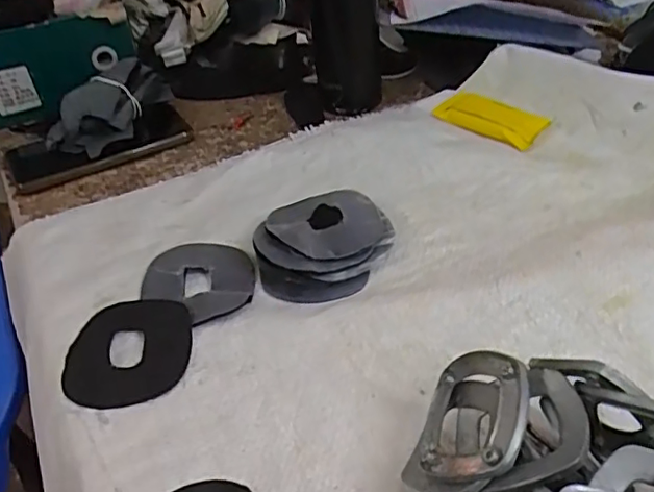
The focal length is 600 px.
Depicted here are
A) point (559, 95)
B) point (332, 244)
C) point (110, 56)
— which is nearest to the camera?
point (332, 244)

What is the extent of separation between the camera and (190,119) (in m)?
0.604

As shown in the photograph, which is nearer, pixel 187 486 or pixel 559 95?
pixel 187 486

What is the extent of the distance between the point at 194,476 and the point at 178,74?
49.5cm

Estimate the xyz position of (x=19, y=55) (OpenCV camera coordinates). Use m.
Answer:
(-0.290, -0.179, 0.563)

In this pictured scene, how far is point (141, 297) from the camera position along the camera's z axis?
1.338 ft

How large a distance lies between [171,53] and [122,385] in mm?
434

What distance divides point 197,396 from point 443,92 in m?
0.397

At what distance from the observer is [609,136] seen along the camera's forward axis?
1.688 feet

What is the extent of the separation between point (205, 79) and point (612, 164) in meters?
0.429

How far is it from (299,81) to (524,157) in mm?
281

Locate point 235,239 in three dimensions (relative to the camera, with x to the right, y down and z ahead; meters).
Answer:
(-0.069, -0.005, 0.453)

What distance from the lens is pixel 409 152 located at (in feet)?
1.720

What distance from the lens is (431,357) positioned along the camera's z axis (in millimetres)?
357

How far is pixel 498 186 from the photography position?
488 millimetres

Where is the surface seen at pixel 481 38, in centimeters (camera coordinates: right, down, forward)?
(15.7, -21.1, 60.7)

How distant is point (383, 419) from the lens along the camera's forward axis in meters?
0.330

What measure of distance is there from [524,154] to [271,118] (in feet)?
0.838

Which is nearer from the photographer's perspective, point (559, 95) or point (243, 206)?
point (243, 206)

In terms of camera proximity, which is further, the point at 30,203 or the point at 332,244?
the point at 30,203

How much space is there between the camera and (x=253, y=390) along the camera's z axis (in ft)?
1.156

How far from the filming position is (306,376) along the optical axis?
35.8 cm

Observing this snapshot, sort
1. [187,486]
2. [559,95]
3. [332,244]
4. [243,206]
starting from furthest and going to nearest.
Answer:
1. [559,95]
2. [243,206]
3. [332,244]
4. [187,486]
